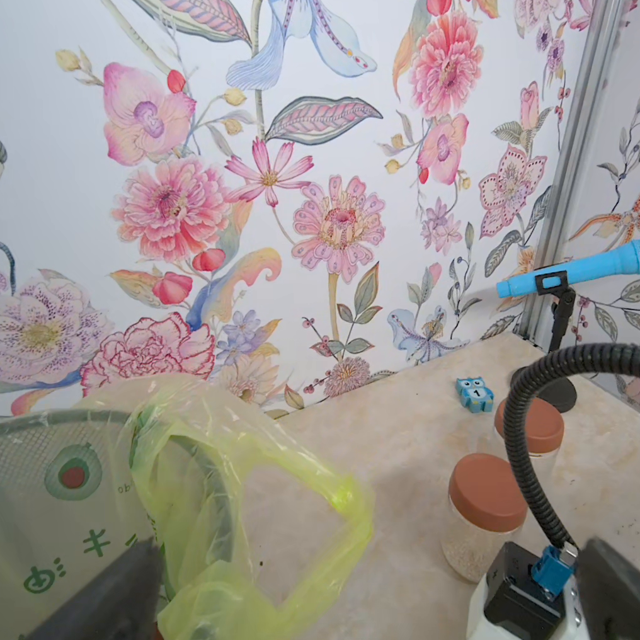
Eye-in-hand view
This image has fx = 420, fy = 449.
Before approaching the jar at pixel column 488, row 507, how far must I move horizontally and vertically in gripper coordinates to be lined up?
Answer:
Right by 0.117 m, down by 0.256 m.
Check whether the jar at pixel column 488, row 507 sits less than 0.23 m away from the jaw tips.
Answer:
No.
